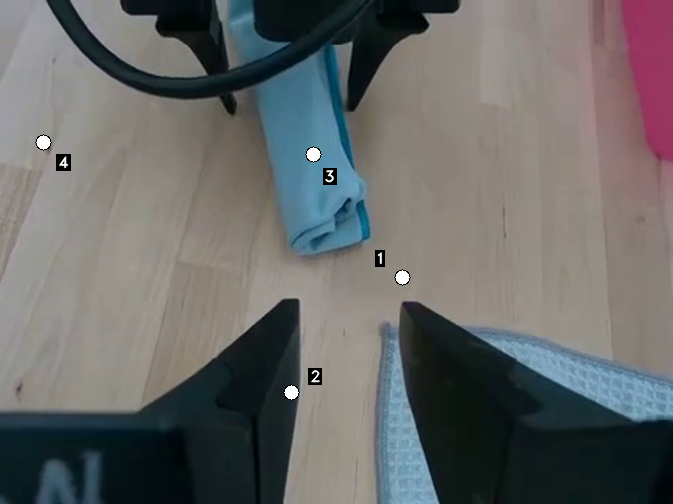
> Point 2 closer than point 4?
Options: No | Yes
Yes
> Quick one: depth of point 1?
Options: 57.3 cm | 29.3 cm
29.3 cm
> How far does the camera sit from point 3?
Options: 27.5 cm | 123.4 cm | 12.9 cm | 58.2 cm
27.5 cm
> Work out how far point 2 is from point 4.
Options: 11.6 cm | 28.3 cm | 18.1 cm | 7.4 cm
28.3 cm
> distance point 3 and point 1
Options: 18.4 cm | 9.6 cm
9.6 cm
